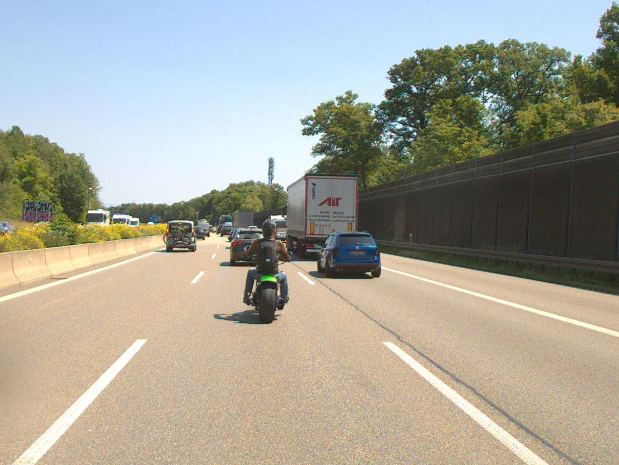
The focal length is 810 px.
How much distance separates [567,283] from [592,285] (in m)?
0.86

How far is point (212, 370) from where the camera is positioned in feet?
28.7

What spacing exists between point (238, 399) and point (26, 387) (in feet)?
6.93

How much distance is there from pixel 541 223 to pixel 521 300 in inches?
607

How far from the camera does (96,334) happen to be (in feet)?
38.2

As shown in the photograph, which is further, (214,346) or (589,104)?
(589,104)

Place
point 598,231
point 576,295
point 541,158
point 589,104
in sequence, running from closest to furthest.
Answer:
point 576,295, point 598,231, point 541,158, point 589,104

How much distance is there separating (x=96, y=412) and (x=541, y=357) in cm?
575

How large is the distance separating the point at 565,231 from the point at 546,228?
1786 millimetres

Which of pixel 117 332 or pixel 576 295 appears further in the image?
pixel 576 295

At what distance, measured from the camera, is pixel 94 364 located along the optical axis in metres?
9.04

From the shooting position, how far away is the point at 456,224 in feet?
147

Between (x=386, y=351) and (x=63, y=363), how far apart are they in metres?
4.00

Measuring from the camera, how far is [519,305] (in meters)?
17.1

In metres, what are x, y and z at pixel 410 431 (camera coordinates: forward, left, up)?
(6.32, -0.78, -1.46)

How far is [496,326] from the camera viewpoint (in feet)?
44.6

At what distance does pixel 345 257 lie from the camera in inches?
1020

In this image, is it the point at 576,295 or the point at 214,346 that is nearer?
the point at 214,346

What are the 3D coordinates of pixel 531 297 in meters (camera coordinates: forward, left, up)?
(19.12, -5.15, -1.43)

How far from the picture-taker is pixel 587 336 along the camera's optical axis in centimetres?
1232

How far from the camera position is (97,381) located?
8.05 m

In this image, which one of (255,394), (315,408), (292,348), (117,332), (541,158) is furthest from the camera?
(541,158)

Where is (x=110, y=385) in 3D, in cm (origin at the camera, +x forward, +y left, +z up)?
(789, 196, -142)
